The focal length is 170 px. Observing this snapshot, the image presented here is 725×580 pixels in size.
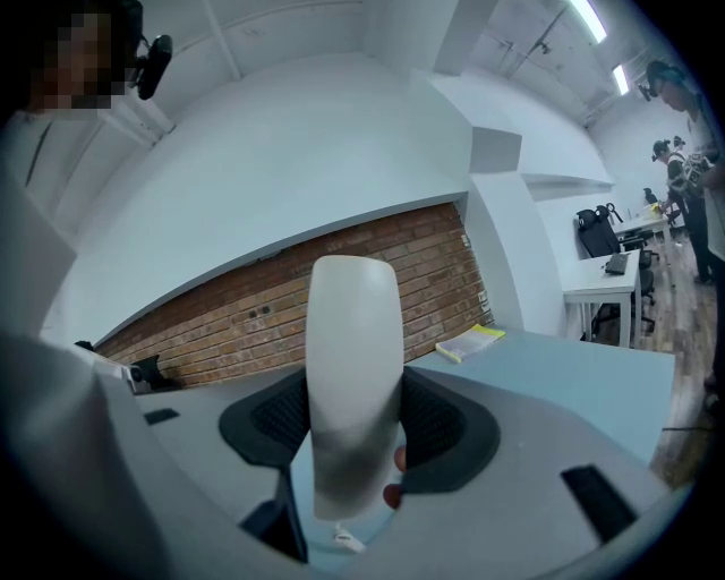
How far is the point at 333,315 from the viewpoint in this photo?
0.079m

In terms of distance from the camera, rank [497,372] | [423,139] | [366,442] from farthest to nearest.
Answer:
[423,139], [497,372], [366,442]

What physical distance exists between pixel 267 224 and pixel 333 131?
563 mm

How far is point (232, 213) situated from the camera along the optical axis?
61.0 centimetres

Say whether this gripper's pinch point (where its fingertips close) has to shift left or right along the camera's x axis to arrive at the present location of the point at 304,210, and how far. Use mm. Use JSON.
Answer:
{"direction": "left", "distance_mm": 211}

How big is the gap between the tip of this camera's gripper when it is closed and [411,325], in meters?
0.713

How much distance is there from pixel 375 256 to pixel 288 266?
0.405 m

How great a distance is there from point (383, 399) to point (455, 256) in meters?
0.889

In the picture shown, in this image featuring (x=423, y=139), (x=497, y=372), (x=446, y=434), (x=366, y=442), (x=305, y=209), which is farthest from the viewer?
(x=423, y=139)

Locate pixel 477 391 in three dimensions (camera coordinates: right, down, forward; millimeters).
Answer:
(45, 41, 51)

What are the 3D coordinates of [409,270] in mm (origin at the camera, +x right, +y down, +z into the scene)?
(235, -66, 780)

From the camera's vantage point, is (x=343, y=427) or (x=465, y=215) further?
(x=465, y=215)

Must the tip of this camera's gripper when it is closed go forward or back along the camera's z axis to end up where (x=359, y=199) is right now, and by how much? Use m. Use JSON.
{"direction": "forward", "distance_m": 0.541}

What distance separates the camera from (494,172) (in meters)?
0.639

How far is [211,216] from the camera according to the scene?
1.976 ft

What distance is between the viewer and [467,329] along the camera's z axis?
0.771 meters

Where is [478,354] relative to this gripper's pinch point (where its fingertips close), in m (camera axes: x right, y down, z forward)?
(0.476, 0.221, 0.459)

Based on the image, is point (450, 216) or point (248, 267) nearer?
point (248, 267)

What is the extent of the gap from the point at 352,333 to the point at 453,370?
0.653 meters

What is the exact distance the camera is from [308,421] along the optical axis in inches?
3.10

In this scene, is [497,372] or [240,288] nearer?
[497,372]

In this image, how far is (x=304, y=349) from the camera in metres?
0.728

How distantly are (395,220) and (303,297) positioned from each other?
57.1cm

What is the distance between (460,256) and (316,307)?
911 mm

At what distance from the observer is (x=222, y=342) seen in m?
0.707

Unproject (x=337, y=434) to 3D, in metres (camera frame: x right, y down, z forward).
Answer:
(-0.011, 0.078, 0.071)

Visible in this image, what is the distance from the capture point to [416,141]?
0.688 metres
